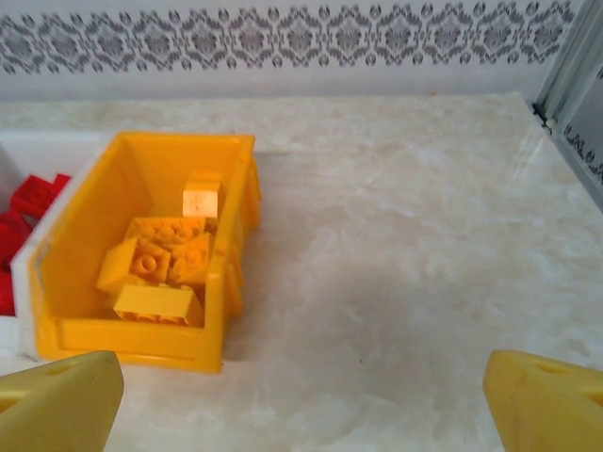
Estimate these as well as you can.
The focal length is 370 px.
Left or right: where is the orange-yellow bin located at x=85, y=254 relative to the jaws?
Answer: To bring the tool in line with the orange-yellow bin located at x=85, y=254, nudge it left.
How far must the fingertips go to be at the white bin located at x=9, y=325?
Answer: From the end effector fingertips to the white bin located at x=9, y=325 it is 23.6 cm.
